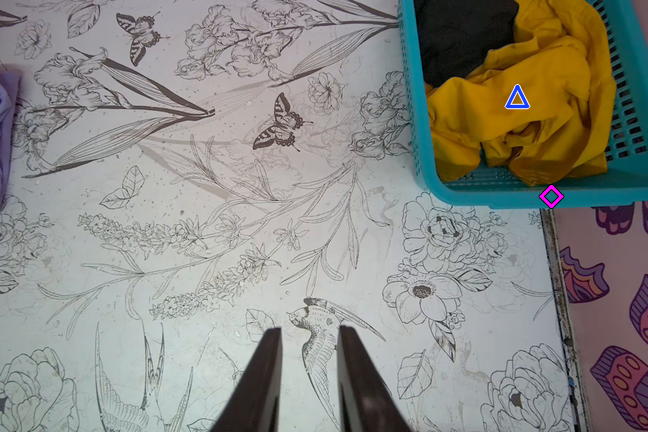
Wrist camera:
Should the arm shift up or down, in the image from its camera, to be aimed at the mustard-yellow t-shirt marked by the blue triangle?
up
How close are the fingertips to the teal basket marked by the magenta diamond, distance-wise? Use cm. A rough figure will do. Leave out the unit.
29
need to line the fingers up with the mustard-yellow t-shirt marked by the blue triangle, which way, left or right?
right
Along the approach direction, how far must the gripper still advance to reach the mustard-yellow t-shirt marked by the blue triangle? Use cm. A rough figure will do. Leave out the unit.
23
